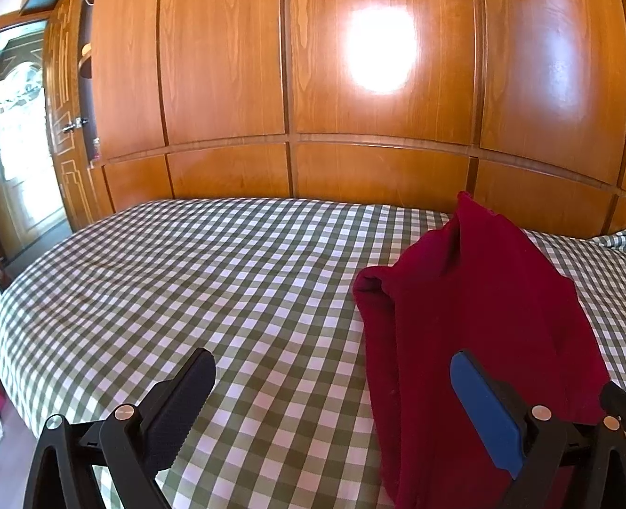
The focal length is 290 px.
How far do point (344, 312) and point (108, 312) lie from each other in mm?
319

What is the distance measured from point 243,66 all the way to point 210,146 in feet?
0.795

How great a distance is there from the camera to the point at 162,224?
1.832 feet

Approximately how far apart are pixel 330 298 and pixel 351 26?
0.566 meters

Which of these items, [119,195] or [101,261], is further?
[119,195]

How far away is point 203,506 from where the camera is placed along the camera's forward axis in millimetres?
135

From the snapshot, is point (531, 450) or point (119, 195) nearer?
point (531, 450)

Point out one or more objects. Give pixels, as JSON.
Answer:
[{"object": "glass pane", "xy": [18, 155]}]

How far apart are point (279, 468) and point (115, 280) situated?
38.6cm

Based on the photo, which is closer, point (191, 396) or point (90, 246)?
point (191, 396)

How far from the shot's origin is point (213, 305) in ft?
1.095

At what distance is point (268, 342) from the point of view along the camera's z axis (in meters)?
0.280

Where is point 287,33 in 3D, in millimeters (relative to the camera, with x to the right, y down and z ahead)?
(-68, -513, 529)

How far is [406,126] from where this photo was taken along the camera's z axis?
1.819ft

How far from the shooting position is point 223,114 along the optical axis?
681mm

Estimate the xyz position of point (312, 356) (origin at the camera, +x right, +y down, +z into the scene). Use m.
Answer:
(-0.001, 0.096, 0.263)

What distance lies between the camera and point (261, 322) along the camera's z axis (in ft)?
1.006

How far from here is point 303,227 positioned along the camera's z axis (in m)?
0.505
